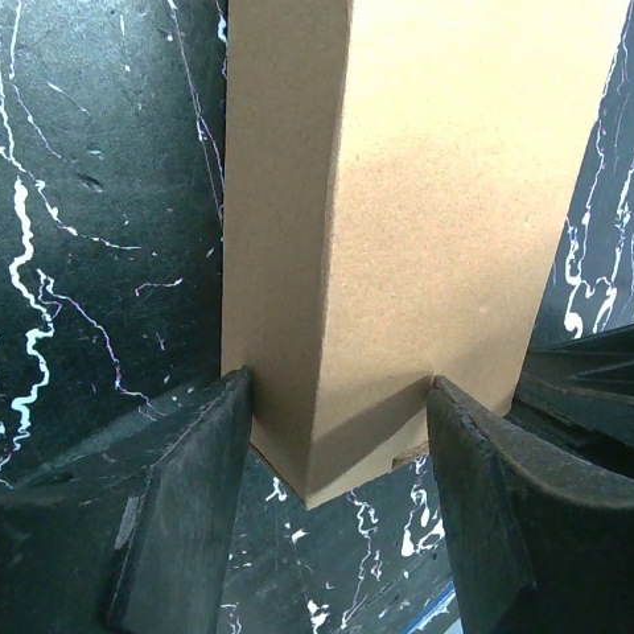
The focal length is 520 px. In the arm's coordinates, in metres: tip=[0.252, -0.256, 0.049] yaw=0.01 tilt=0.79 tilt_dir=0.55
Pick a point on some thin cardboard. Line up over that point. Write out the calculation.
Thin cardboard: pixel (407, 135)
Where the gripper would land: (336, 386)
Gap right in the picture ≈ 0.004 m
Gap up in the picture ≈ 0.070 m
Picture right, in the arm's axes = (cos(yaw), sin(yaw)) = (cos(0.01), sin(0.01)) = (1.000, 0.010)
Picture up, in the arm's axes = (-sin(yaw), cos(yaw)) = (-0.010, 1.000)
Move = gap right × picture right + gap up × picture up = 0.004 × (1.000, 0.010) + 0.070 × (-0.010, 1.000) = (0.003, 0.070) m
Goal = tip + move = (0.252, -0.256) + (0.003, 0.070) = (0.255, -0.186) m
Length of the move = √(0.003² + 0.070²) = 0.070 m
Lined up to begin with (within 0.02 m)? 0.070 ≥ 0.02, so no
